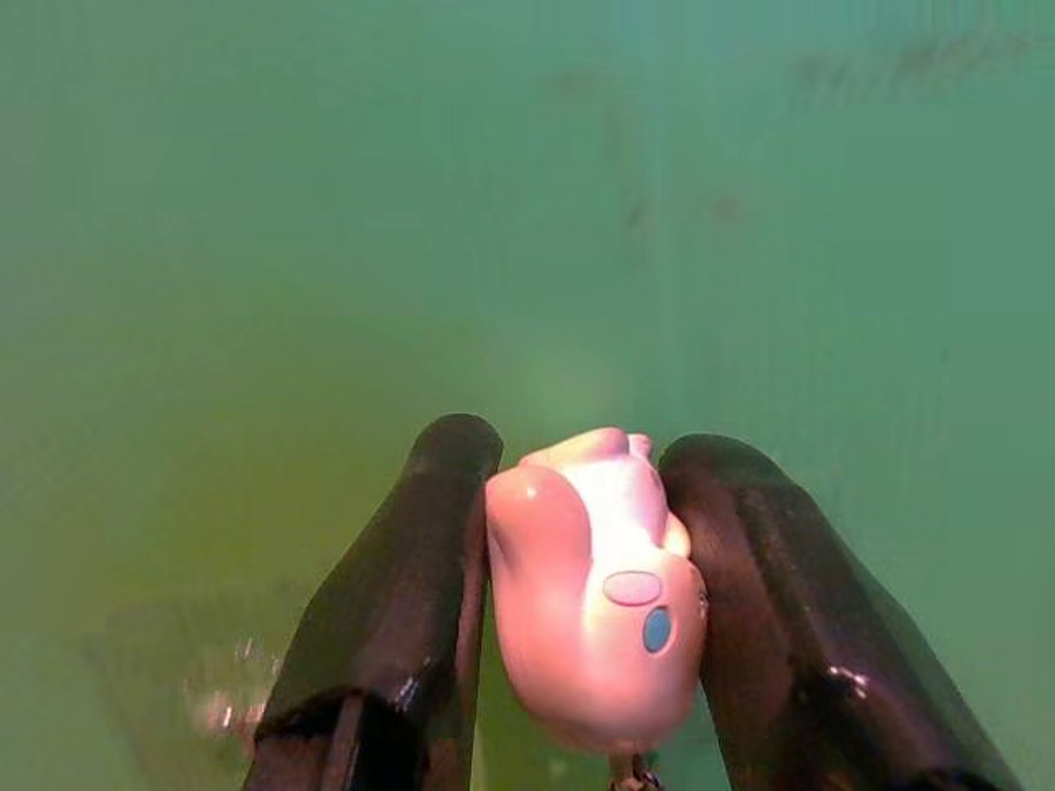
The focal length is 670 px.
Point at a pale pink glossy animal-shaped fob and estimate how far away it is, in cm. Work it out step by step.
Location: (599, 589)
Edge pixels: (583, 434), (615, 752)
Size in pixels = √((615 - 583)² + (752 - 434)²) = 320 px
True size ≈ 3.8 cm
Depth = focal length × true size / size in pixels = 670 × 3.8 / 320 = 8.0 cm
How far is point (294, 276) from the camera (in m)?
0.102
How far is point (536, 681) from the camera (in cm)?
7.5
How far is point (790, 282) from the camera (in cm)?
10.5
